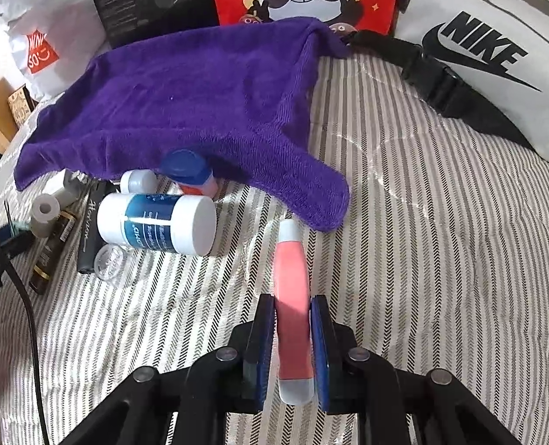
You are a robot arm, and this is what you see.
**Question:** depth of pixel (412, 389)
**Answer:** 57 millimeters

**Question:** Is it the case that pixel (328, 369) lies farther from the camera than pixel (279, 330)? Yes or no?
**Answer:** No

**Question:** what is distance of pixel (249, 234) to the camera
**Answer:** 167 millimeters

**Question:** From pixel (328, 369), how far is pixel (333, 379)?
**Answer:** 4 millimeters

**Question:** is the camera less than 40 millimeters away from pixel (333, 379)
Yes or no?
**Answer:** No

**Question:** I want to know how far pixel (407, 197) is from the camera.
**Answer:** 169 millimeters

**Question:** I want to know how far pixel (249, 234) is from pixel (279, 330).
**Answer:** 72 millimeters

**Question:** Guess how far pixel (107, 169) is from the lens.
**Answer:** 189 millimeters

